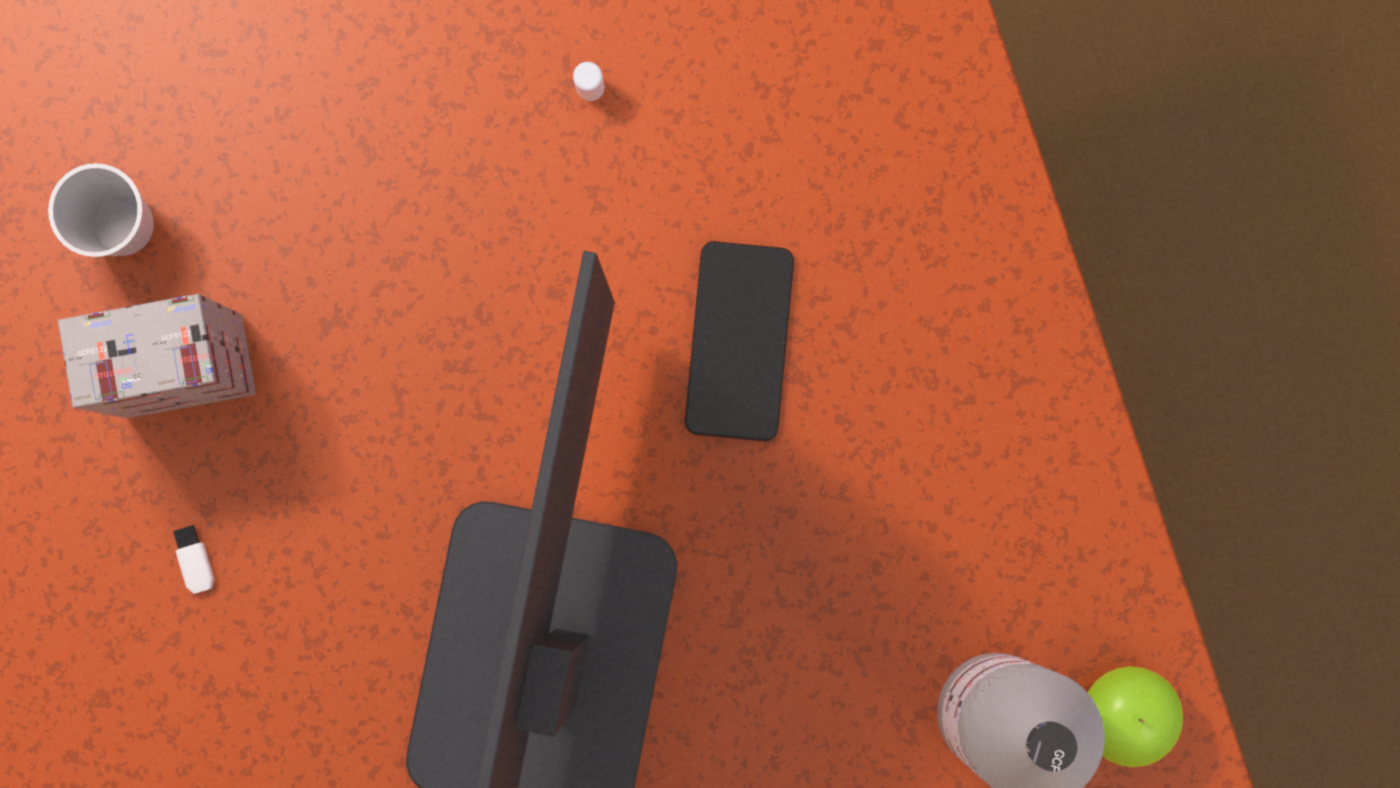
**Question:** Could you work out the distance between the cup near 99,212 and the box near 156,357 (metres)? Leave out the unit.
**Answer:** 0.22

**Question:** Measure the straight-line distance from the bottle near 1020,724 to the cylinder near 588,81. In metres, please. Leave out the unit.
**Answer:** 0.58

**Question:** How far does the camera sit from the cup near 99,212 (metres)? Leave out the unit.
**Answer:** 1.94

